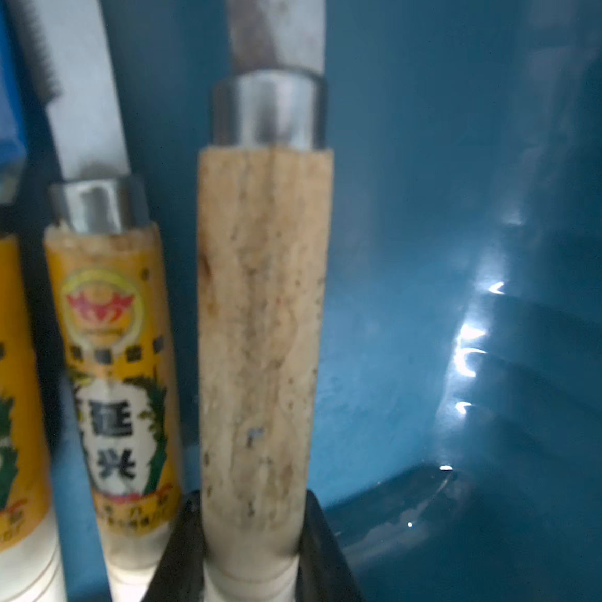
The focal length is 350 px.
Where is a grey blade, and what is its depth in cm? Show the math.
Position in the image: (60, 24)
Edges: (37, 93), (113, 75)
Apparent size = √((113 − 37)² + (93 − 75)²) = 78 px
Physical size ≈ 1.3 cm
Distance from the camera = focal length × physical size / apparent size = 350 × 1.3 / 78 = 5.8 cm
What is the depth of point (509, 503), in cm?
13.7
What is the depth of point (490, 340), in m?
0.129
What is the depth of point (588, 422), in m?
0.109
